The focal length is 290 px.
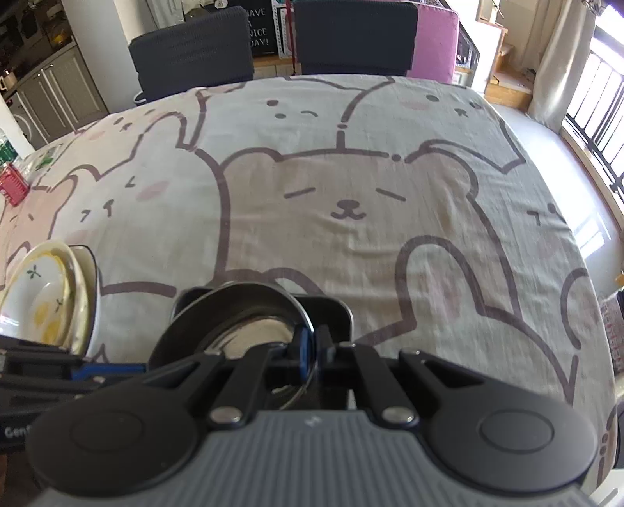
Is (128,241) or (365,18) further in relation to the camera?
(365,18)

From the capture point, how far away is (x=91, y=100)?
158.0cm

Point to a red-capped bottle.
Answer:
(12, 179)

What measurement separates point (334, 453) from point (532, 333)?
28.1 cm

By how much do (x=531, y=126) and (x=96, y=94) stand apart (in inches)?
139.48

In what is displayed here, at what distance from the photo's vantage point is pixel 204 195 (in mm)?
324

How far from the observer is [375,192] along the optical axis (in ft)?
1.026

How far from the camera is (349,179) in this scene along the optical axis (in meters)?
0.323

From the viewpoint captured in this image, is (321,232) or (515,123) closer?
(321,232)

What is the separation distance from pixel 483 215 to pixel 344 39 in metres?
0.778

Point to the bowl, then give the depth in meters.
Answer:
[234,324], 0.190 meters

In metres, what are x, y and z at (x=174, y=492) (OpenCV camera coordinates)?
(-0.022, 0.037, 0.032)

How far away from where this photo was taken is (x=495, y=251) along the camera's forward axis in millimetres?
268

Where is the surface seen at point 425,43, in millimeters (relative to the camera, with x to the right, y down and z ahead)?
(676, -1318, 1255)

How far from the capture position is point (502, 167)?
0.331m

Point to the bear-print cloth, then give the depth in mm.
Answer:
(351, 187), 317 mm

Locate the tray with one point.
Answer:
(335, 312)

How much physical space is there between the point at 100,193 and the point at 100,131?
23.7 centimetres

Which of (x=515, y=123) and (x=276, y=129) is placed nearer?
(x=276, y=129)

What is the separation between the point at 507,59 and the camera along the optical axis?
1697 millimetres

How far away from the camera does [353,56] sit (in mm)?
758
